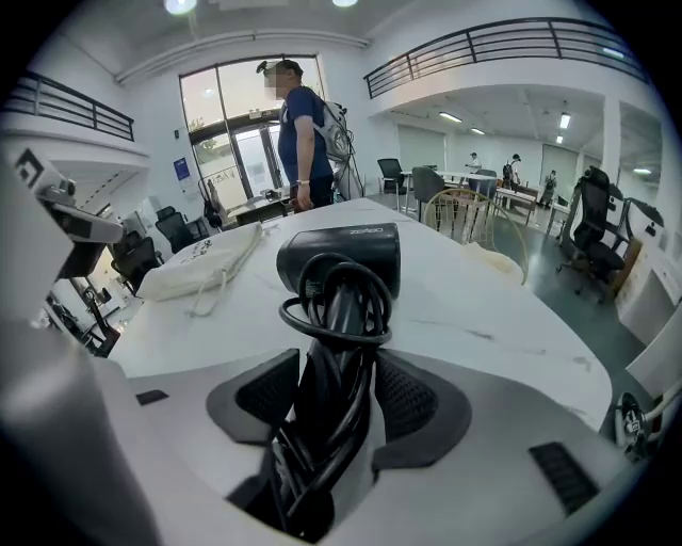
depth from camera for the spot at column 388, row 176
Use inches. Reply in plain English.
In this image, the depth of the spot at column 388, row 176 is roughly 94.7 inches.
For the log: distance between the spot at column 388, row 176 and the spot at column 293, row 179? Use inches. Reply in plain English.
The straight-line distance between the spot at column 388, row 176 and the spot at column 293, row 179 is 82.6 inches.
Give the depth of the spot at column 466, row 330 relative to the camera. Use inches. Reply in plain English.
The camera's distance to the spot at column 466, row 330 comes out to 4.5 inches.
